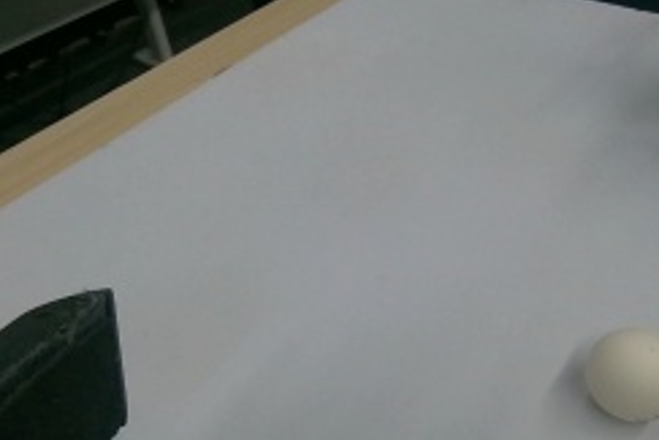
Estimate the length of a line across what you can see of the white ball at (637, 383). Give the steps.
True span ≈ 3.7 cm
Edge pixels: (637, 330), (637, 419)
Span in pixels = 419 − 330 = 89 px
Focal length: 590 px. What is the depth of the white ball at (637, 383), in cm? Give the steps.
Depth = focal length × true span ÷ span in pixels = 590 × 3.7 ÷ 89 = 24.5 cm
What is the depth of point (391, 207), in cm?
36.1
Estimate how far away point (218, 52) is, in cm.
54.5
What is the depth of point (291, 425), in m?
0.264
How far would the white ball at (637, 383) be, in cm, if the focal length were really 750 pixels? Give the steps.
Depth = focal length × true span ÷ span in pixels = 750 × 3.7 ÷ 89 = 31.2 cm
